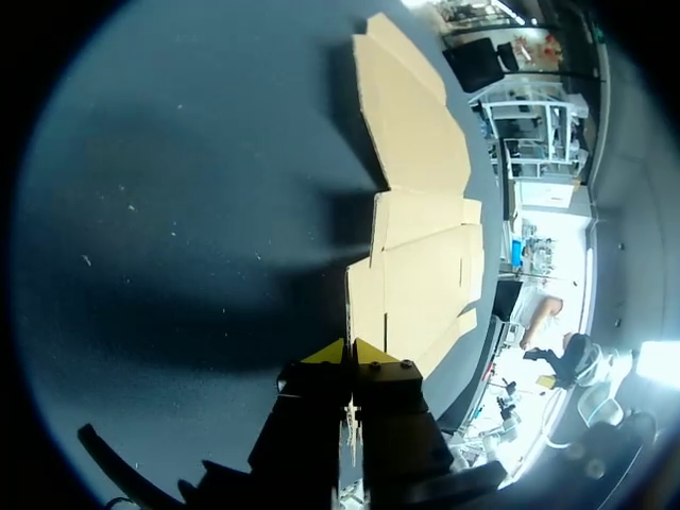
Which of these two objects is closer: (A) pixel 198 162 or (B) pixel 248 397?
(A) pixel 198 162

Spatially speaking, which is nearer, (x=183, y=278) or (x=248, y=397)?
(x=183, y=278)

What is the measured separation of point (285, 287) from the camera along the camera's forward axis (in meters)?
0.10

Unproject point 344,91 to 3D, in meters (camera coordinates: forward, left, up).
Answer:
(0.111, 0.003, 0.108)

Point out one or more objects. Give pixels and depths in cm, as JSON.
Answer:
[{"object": "box", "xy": [421, 266], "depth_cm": 18.6}]

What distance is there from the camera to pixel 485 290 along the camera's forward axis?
492 mm

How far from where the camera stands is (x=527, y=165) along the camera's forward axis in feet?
8.12

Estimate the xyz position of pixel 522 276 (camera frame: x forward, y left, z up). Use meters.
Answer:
(3.448, -3.395, -0.281)

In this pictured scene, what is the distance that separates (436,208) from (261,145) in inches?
6.59

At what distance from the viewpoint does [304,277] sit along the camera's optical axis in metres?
0.11

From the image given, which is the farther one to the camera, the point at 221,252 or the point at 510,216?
the point at 510,216

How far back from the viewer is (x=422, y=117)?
0.17m

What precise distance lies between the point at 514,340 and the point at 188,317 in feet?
15.48

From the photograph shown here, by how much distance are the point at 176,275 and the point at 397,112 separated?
0.18m

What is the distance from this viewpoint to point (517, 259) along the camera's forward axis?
1.65 meters

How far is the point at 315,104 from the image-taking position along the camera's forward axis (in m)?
0.10

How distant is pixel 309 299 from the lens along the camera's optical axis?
111mm

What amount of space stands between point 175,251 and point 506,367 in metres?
4.85
